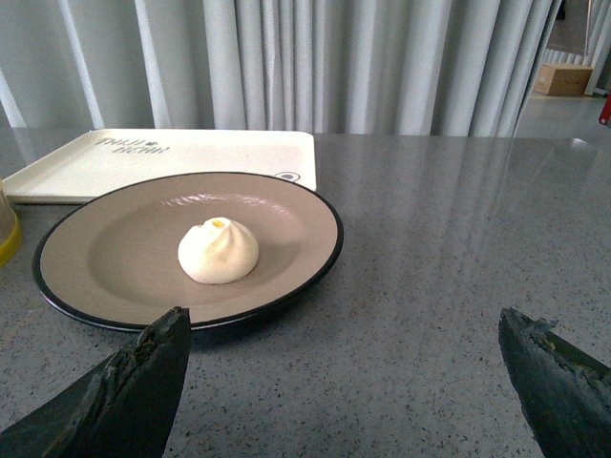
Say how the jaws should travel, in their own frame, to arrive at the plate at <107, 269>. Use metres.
0.157 m left, 0.095 m down, 0.155 m forward
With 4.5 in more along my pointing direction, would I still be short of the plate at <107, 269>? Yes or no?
yes
